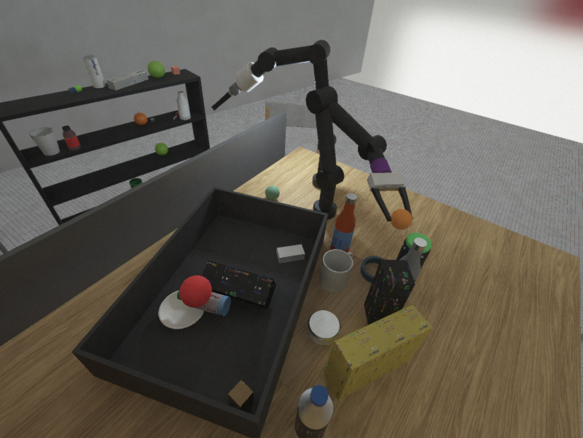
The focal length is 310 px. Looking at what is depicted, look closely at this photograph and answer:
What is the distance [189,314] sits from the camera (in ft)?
2.684

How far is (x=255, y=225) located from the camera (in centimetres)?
109.3

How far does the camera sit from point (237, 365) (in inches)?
28.85

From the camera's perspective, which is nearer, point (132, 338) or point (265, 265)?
point (132, 338)

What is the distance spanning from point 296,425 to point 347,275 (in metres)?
0.384

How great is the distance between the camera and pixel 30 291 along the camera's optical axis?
84.1 centimetres

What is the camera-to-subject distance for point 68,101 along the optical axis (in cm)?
134.7

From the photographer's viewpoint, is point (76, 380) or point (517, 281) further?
point (517, 281)

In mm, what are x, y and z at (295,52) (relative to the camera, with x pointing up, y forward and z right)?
(530, 984, 13)

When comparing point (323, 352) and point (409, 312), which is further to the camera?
point (323, 352)

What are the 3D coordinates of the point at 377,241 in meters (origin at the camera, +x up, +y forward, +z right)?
(-0.079, 1.070, 0.299)

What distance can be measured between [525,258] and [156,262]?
1.174 meters

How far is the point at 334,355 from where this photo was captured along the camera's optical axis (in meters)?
0.637

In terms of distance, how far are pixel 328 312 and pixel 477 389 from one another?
1.259 feet

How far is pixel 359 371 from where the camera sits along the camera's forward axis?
1.998ft

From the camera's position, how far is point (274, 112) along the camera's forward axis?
2129 millimetres

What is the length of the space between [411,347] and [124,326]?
673 millimetres
